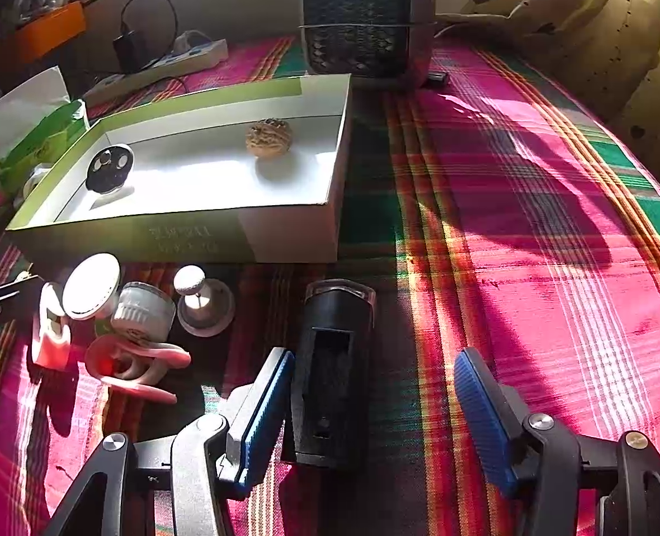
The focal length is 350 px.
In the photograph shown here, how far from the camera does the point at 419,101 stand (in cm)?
25.7

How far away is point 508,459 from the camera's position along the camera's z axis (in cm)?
6.1

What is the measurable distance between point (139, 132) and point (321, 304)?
10.24 inches

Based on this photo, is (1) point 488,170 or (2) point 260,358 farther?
(1) point 488,170

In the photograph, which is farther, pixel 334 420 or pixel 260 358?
pixel 260 358

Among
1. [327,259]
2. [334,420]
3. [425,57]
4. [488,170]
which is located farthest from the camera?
[425,57]

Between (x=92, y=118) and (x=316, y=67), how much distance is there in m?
0.35

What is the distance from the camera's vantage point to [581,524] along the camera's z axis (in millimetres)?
70

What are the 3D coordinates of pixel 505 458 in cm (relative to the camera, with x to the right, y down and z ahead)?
(3.8, 4.3, 6.1)

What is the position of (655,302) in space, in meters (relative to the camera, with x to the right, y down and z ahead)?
(0.165, 0.018, 0.117)

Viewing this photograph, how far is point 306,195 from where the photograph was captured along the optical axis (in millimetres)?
186

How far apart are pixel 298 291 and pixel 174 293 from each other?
0.06 metres

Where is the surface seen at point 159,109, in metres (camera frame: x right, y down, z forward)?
(-0.148, -0.132, 0.244)

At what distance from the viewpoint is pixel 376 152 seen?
0.21 m

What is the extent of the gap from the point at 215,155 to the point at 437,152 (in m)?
0.15

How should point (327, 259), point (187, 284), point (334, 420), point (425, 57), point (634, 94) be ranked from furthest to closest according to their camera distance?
point (634, 94) → point (425, 57) → point (327, 259) → point (187, 284) → point (334, 420)

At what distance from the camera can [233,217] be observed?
0.14 meters

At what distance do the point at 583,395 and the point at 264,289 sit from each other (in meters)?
0.14

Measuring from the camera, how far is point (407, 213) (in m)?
0.17

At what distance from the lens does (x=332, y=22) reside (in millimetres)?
231

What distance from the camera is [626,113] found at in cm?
41.6

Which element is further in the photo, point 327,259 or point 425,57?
point 425,57

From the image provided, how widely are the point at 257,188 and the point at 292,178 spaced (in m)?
0.02
